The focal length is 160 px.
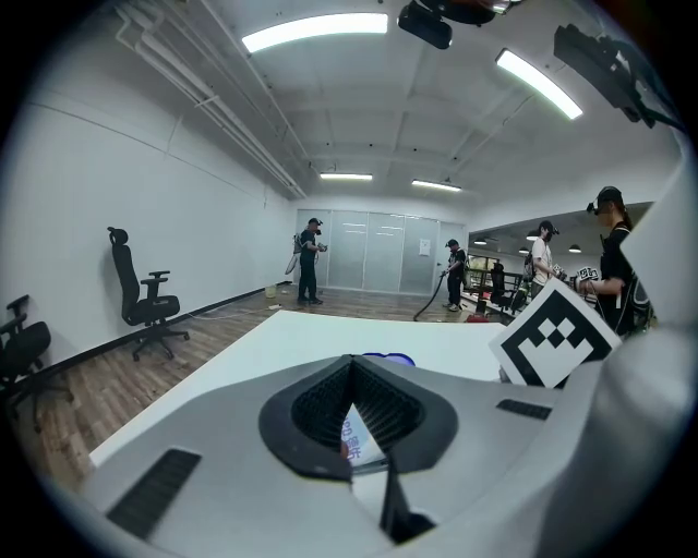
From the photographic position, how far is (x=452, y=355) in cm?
35.8

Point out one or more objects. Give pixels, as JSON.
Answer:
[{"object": "pack", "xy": [359, 439]}]

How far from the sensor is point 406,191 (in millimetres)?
4296

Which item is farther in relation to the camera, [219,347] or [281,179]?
[281,179]

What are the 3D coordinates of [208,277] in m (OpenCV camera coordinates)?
(-2.132, -0.002, 2.057)

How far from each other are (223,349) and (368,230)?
4.167 m

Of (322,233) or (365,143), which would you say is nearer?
(365,143)

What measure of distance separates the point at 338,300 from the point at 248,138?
3.354 meters

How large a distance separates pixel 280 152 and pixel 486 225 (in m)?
5.333

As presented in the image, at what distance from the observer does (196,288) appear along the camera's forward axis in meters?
1.840

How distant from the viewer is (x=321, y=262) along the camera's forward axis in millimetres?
4670

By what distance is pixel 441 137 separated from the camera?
2.510 m

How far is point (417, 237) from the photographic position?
439.9 centimetres

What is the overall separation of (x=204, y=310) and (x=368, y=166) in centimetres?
474.5

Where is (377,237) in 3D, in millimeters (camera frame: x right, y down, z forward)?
(792, -1134, 4486)

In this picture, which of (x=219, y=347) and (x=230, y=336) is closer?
(x=219, y=347)

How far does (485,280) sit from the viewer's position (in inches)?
148.32

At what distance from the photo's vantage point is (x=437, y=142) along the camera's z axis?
2656 millimetres
